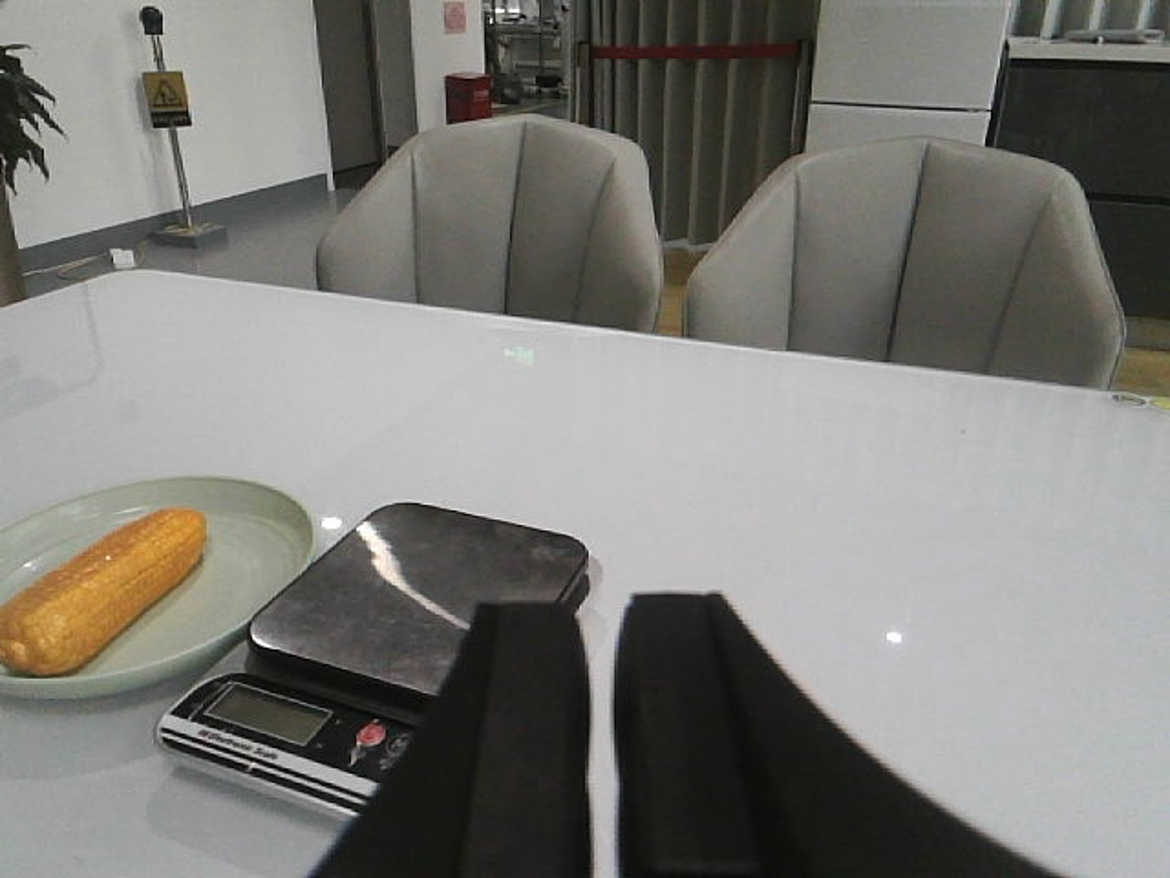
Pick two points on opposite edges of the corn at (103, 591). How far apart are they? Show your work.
True size ≈ 4.7 cm
Edges: (78, 554), (127, 626)
Size in the image = √((127 − 78)² + (626 − 554)²) = 87 px
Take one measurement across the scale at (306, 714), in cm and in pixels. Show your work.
True size ≈ 19.6 cm
Edges: (236, 780), (508, 523)
Size in the image = √((508 − 236)² + (780 − 523)²) = 374 px
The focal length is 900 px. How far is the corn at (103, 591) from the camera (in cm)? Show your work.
Depth = focal length × true size / size in the image = 900 × 4.7 / 87 = 48.6 cm
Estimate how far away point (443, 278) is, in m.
1.269
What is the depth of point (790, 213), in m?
1.115
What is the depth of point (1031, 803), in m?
0.395
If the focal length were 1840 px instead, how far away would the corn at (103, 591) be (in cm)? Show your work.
Depth = focal length × true size / size in the image = 1840 × 4.7 / 87 = 99.4 cm
